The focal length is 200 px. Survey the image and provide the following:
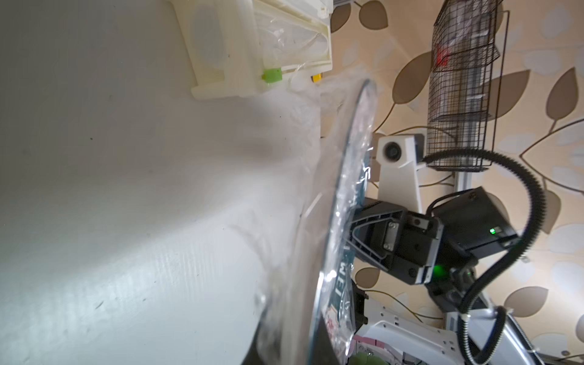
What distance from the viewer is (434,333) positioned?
0.406 meters

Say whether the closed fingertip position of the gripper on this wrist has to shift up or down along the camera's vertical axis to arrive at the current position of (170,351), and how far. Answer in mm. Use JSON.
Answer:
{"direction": "down", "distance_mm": 94}

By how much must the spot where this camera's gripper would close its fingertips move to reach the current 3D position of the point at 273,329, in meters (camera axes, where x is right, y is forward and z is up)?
(-0.006, -0.028, 0.005)

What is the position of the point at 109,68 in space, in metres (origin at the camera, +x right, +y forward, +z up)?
(-0.123, 0.137, 0.072)

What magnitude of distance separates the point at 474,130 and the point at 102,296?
0.756m

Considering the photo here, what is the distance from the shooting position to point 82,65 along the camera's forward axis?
0.408 ft

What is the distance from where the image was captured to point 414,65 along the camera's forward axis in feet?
1.958

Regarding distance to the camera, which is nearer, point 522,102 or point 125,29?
point 125,29

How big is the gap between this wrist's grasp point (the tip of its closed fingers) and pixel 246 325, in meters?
0.260

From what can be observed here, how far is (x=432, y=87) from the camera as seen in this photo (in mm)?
538

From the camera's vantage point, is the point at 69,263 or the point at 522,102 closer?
the point at 69,263

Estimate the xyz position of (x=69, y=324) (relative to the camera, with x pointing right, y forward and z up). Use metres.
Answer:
(-0.134, 0.123, -0.081)

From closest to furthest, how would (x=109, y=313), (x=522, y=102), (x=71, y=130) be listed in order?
(x=71, y=130) < (x=109, y=313) < (x=522, y=102)

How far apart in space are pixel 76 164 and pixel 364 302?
49.1 cm

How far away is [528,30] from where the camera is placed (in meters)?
0.497

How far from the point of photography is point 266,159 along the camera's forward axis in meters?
0.339

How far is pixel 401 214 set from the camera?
0.739 ft

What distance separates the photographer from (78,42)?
122 millimetres

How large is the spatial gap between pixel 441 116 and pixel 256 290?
1.990 ft

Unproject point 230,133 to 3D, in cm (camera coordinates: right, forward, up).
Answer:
(-7.6, 25.2, 5.5)

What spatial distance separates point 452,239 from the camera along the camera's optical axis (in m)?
0.260

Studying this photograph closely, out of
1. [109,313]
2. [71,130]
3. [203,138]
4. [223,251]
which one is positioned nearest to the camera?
[71,130]

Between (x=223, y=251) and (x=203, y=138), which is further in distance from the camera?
(x=223, y=251)

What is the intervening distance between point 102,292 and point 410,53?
785 mm

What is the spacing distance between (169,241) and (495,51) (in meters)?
0.780

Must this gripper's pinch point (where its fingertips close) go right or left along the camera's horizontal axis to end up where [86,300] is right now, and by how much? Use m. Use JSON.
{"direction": "left", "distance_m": 0.131}

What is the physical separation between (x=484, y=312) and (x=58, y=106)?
472mm
